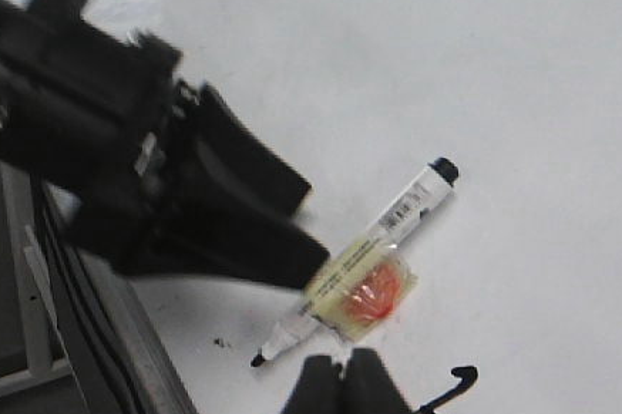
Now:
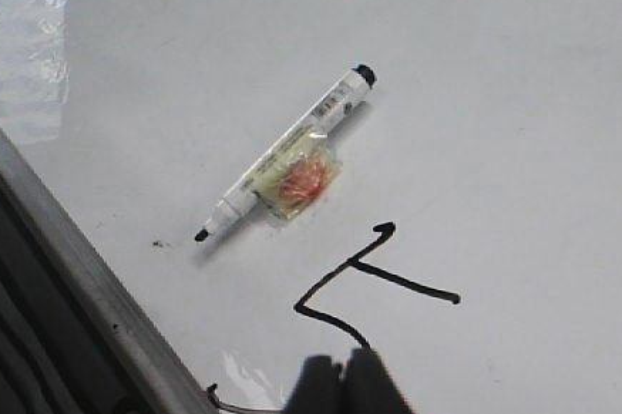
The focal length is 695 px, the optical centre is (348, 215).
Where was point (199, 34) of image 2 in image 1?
[265, 70]
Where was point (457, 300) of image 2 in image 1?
out of view
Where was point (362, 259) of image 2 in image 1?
[437, 410]
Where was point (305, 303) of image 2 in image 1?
out of view
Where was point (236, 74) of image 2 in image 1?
[303, 130]
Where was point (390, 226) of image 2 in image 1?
[472, 372]
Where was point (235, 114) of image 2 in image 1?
hidden
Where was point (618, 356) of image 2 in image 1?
out of view
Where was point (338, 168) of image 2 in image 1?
[412, 282]
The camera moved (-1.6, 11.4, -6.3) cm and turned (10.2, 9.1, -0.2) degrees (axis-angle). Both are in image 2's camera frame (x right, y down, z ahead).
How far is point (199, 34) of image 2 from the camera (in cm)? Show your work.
In image 1: (265, 70)
Lens distortion: small
Corrected for the turn = (265, 70) rotated by (-10.2, -9.1, 0.2) degrees = (153, 193)
Disparity in y = 193 - 34 = 159 px
Pixels from centre = 193 - 215 = -22 px
Depth = (focal length × move down - pixels from centre × move ahead) / disparity = (695 × 11.4 - (-22) × (-6.3)) / 159 = (7923 - 138.6) / 159 = 7784.4 / 159 = 49.0 cm
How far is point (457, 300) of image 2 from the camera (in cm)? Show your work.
In image 1: out of view, so can't triangulate
Depth by eye ≈ 31.5 cm
